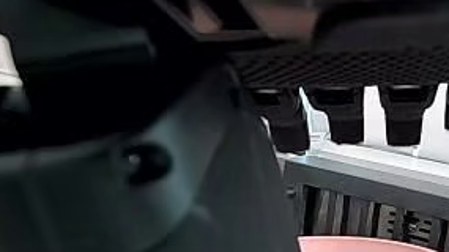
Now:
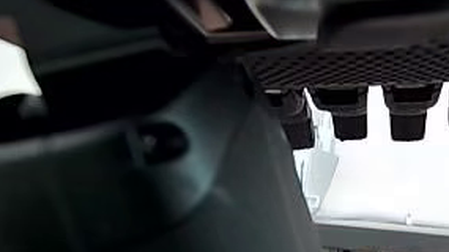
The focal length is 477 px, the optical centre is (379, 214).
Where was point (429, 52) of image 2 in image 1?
on the gripper
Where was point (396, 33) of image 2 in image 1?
on the gripper
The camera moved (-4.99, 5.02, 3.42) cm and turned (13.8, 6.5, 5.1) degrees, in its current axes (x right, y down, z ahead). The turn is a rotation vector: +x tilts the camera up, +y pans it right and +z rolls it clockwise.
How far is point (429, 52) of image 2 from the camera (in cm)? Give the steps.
Match in image 1: it moves with the camera, so can't triangulate
Depth by eye ~ 7.1 cm
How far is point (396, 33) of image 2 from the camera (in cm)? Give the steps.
Match in image 1: it moves with the camera, so can't triangulate
Depth by eye ~ 5.9 cm
